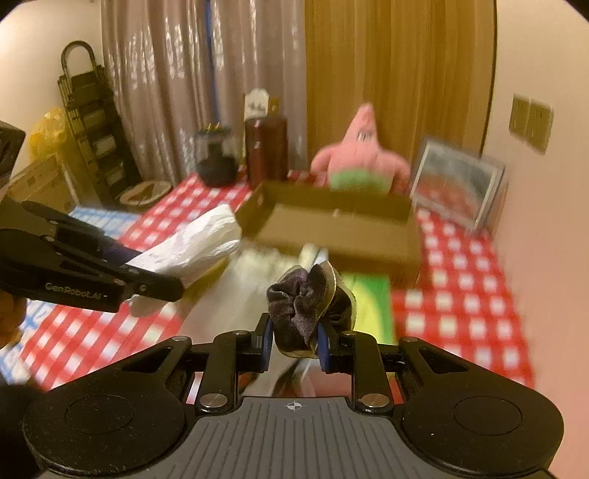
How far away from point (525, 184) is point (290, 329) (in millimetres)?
545

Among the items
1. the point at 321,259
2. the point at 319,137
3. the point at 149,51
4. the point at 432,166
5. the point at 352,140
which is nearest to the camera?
the point at 321,259

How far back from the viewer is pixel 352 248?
0.51m

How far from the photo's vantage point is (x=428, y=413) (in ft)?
0.17

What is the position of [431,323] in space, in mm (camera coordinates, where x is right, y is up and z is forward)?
(207, -103, 369)

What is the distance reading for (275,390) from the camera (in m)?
0.25

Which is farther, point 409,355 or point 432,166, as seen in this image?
point 432,166

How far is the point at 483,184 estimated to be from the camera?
1.576 ft

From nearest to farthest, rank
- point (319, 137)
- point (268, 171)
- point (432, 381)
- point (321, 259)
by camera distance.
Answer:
point (432, 381), point (321, 259), point (268, 171), point (319, 137)

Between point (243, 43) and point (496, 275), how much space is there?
1683mm

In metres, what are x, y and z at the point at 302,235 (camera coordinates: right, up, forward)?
(0.016, 0.037, 0.547)

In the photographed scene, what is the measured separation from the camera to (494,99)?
48.3 cm

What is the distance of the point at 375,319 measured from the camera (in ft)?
0.93

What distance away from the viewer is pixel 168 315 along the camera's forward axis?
1.307 ft

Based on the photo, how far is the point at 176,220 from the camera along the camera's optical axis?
2.017 feet

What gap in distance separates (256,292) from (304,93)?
1.45m

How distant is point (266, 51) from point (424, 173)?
1.27 m

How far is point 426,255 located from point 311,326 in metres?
0.44

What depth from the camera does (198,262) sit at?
0.617 feet

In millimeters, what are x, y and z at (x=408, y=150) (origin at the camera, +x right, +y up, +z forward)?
(314, 286, 671)

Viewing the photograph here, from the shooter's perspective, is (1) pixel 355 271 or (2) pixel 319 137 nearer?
(1) pixel 355 271

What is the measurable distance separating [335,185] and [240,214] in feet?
0.81

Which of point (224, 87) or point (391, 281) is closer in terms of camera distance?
point (391, 281)
